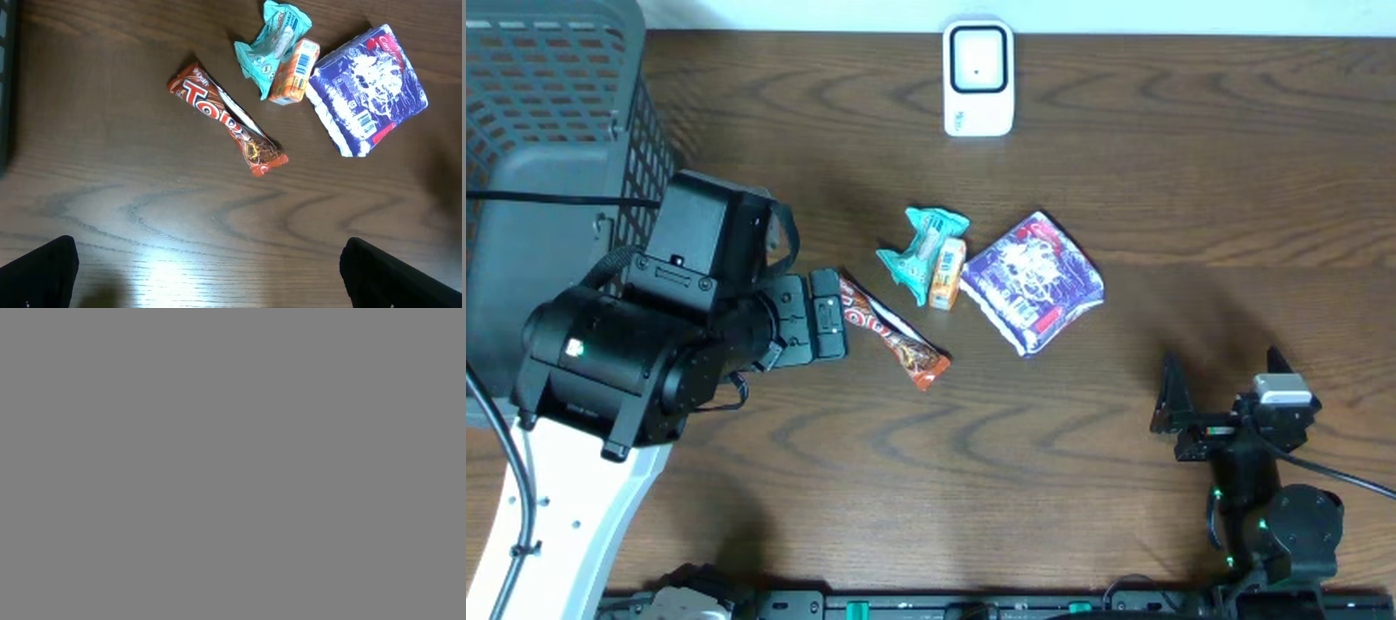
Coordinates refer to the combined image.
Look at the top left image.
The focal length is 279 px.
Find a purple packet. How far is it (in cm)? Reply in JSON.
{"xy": [368, 89], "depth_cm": 33.3}
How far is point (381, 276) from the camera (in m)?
0.074
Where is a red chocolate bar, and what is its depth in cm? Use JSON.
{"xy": [229, 121], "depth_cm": 34.6}
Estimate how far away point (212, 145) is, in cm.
37.1
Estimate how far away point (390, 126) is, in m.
0.344
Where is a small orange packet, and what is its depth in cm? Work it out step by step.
Location: (295, 70)
Edges: (279, 66), (309, 77)
Span in pixels = √((309 − 279)² + (77 − 66)²) = 32 px
True span ≈ 3.9 cm
Distance from the camera = focal length × true span / span in pixels = 279 × 3.9 / 32 = 34.0 cm
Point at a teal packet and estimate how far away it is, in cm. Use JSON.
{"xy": [273, 46], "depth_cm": 33.7}
